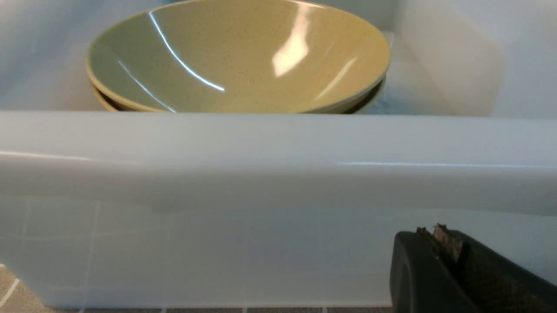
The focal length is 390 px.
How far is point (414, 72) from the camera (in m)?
0.496
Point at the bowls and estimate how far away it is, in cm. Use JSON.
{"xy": [239, 56], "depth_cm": 38.0}
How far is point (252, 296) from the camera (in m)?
0.219
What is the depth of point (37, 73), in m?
0.255
